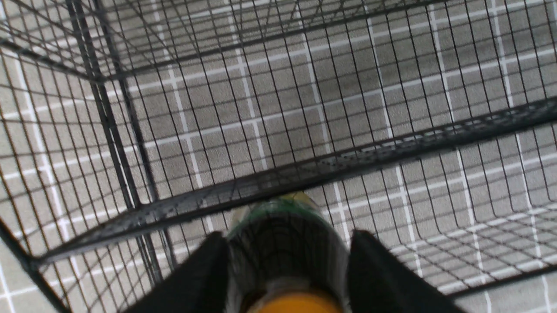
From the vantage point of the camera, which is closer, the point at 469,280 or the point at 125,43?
the point at 125,43

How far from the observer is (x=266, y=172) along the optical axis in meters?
0.272

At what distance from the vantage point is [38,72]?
0.852 feet

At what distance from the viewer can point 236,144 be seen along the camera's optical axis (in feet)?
0.903

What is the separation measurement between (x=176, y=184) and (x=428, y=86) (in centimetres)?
19.4

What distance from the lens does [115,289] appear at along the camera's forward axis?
0.901ft

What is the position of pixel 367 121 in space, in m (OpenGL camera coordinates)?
(0.062, 0.029, -0.282)

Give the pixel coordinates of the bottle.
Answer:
(285, 260)

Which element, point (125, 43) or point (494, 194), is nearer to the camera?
point (125, 43)

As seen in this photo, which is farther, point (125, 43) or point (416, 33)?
point (416, 33)

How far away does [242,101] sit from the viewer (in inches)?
10.73

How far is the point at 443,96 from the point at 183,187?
19.8 centimetres

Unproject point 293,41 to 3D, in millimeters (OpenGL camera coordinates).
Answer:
(9, 83, -272)

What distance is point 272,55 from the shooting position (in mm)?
272

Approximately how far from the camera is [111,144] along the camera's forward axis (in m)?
0.269

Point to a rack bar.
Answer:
(304, 169)

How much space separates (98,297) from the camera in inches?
10.71

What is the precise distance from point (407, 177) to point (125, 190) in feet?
0.659
